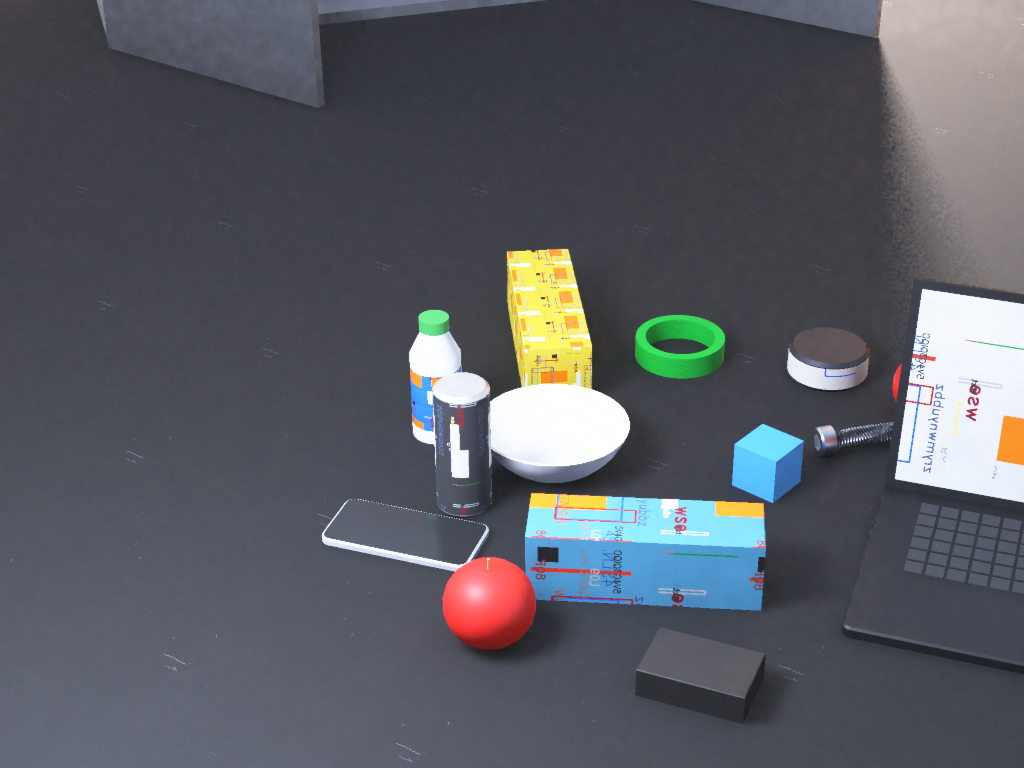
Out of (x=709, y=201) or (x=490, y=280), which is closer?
(x=490, y=280)

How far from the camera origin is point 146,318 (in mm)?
2033

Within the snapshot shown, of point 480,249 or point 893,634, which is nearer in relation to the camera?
point 893,634

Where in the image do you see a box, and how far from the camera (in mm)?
[700, 675], 1452 mm

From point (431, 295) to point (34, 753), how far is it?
81.5 cm

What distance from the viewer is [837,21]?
2795mm

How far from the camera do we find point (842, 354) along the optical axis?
1.878 metres

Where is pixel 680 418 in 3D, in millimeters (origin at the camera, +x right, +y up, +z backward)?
(174, -36, -1839)

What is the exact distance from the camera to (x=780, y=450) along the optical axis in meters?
1.700

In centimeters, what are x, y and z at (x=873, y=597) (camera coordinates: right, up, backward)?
(31.7, -18.8, -156.3)

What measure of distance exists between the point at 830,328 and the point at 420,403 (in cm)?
46.6

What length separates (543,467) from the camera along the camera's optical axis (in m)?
1.687

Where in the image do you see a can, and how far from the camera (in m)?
[462,444], 1.645 m

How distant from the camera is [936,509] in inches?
65.90

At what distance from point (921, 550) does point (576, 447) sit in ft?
1.184

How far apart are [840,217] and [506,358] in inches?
21.29

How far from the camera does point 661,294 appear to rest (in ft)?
6.788

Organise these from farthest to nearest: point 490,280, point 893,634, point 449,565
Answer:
point 490,280, point 449,565, point 893,634

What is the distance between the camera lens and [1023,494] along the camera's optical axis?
1.667 metres
